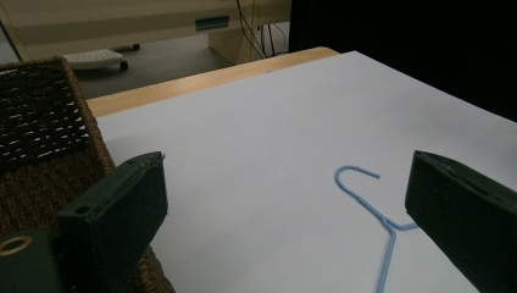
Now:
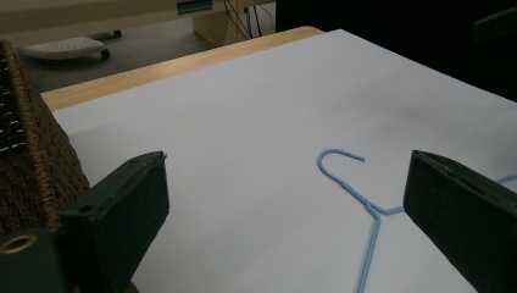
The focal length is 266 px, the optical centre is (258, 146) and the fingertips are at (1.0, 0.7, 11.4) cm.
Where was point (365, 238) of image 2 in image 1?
[381, 252]
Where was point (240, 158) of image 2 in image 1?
[261, 170]
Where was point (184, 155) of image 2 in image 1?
[208, 165]
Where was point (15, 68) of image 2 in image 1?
[75, 83]
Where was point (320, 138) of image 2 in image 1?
[335, 155]
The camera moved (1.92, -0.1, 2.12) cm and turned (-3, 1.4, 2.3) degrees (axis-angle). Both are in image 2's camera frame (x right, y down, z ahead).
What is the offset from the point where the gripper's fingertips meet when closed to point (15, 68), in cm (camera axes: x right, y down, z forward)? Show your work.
In image 1: (75, 83)
Lens distortion: small
Without the rotation = (75, 83) rotated by (3, -1.4, -2.3) degrees = (60, 75)
Disparity in x = 60 - 15 = 45 px
Pixels from centre = 60 - 258 = -198 px
Depth = (focal length · move right - pixels from centre · move ahead) / disparity = (266 · 1.92 - (-198) · 2.12) / 45 = (510.72 - (-419.76)) / 45 = 930.48 / 45 = 20.7 cm
Right of the camera ≈ -19.2 cm
Down from the camera ≈ -6.1 cm
From the fingertips = (right, down, depth) - fingertips = (-19.2, -6.1, 20.7) - (1.0, 0.7, 11.4) = (-20.2, -6.8, 9.3) cm
Between the fingers? no
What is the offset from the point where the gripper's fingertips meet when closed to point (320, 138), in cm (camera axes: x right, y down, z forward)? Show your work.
In image 1: (335, 155)
Lens distortion: small
Without the rotation = (335, 155) rotated by (3, -1.4, -2.3) degrees = (328, 138)
Disparity in x = 328 - 320 = 8 px, too small to triangulate
Estimated depth ≈ 35.3 cm
Right of the camera = (x - centre x) · depth / focal length = (320 - 258) · 35.3 / 266 = 8.2 cm
Down from the camera = (y - centre y) · depth / focal length = (138 - 146) · 35.3 / 266 = -1.1 cm
From the fingertips = (right, down, depth) - fingertips = (8.2, -1.1, 35.3) - (1.0, 0.7, 11.4) = (7.2, -1.8, 23.9) cm
Between the fingers? no
